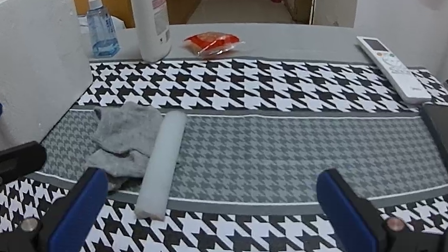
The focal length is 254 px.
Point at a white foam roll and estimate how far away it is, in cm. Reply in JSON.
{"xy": [164, 165], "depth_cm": 19.7}
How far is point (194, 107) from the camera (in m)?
0.282
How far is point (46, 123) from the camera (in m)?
0.251
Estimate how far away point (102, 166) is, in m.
0.184
